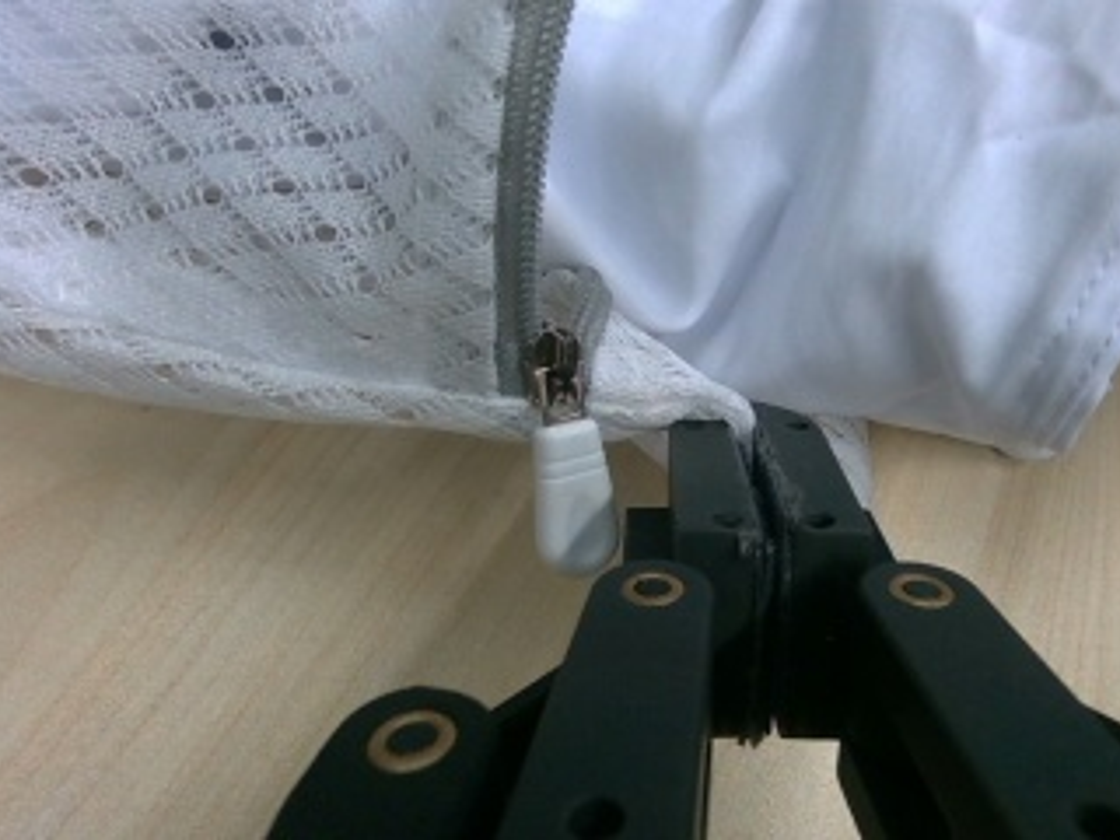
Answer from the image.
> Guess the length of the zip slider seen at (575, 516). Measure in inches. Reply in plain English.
Based on the photo, the length of the zip slider seen at (575, 516) is estimated at 1.1 in.
